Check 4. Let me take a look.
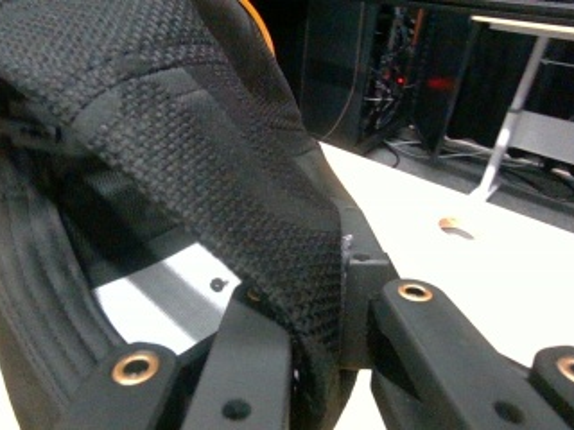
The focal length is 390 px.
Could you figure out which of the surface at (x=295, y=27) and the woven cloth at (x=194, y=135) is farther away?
the surface at (x=295, y=27)
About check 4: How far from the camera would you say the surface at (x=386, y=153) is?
210 centimeters
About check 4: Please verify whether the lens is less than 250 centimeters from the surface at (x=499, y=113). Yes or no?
yes
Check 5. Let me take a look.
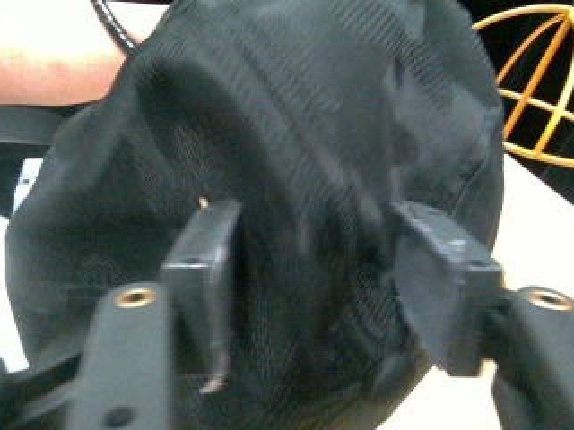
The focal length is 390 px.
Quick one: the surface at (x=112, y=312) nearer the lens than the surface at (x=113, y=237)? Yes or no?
yes
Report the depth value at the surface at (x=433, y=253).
8 centimeters
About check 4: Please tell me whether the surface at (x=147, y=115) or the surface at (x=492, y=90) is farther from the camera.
the surface at (x=492, y=90)
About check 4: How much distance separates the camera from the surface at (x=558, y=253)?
45 centimeters
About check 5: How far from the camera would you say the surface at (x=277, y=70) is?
9 centimeters
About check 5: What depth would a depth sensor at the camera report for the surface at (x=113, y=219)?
12 centimeters
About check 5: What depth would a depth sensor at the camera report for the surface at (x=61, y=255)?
13 centimeters
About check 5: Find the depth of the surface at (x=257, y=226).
10 centimeters
